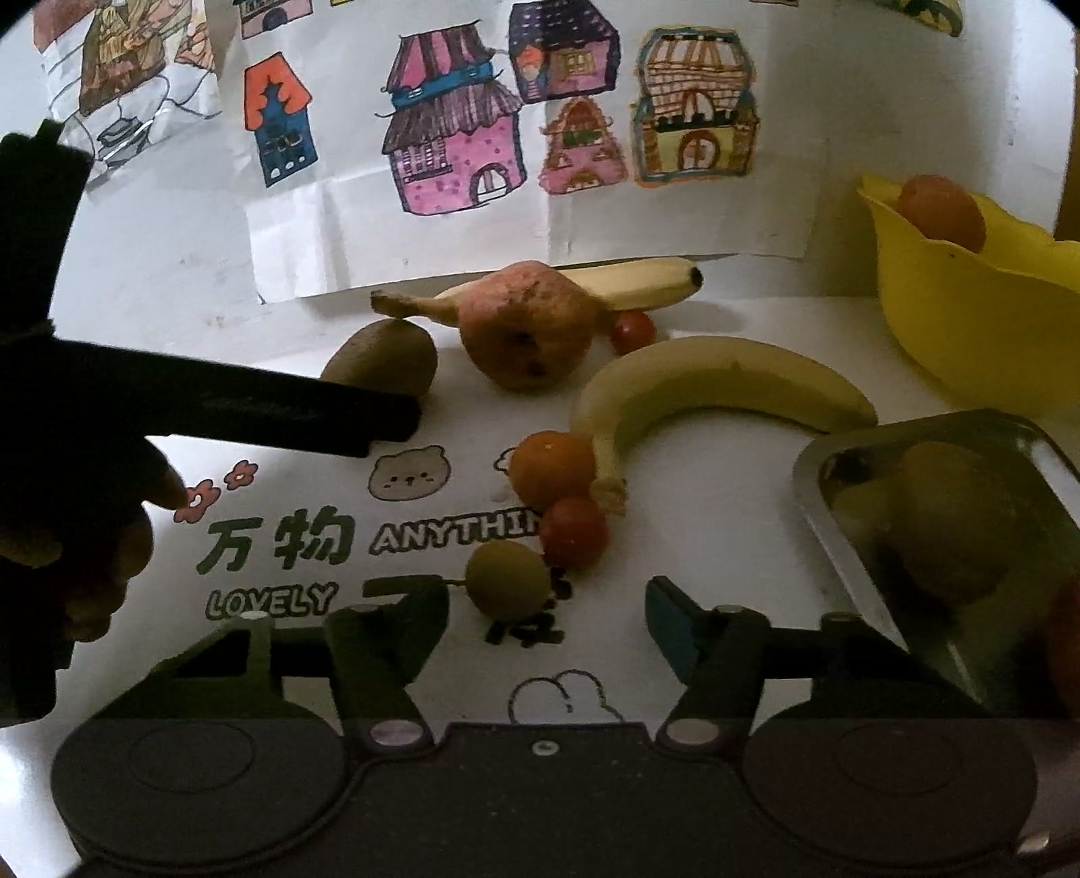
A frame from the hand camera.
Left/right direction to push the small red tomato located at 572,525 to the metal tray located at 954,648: right.
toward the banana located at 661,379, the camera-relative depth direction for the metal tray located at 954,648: farther
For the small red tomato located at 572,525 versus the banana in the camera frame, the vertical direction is down.
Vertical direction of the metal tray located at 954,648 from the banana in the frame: down
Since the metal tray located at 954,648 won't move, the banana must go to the right in the image to meet it.
